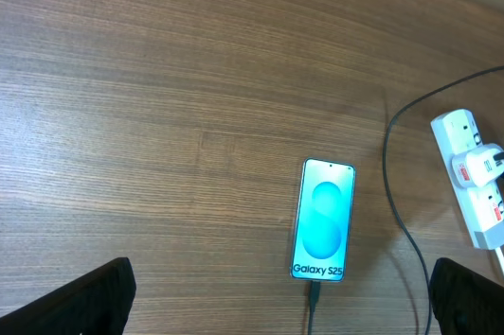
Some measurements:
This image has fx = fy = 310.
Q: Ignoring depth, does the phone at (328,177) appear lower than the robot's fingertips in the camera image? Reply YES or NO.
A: NO
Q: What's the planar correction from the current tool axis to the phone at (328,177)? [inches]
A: Right by 2.1 inches / down by 4.4 inches
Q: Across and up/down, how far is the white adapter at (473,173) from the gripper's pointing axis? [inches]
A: Right by 9.7 inches / down by 4.5 inches
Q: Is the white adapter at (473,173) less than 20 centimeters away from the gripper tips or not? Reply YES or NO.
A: NO
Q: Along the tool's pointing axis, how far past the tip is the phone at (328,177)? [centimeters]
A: Around 27.1 centimeters
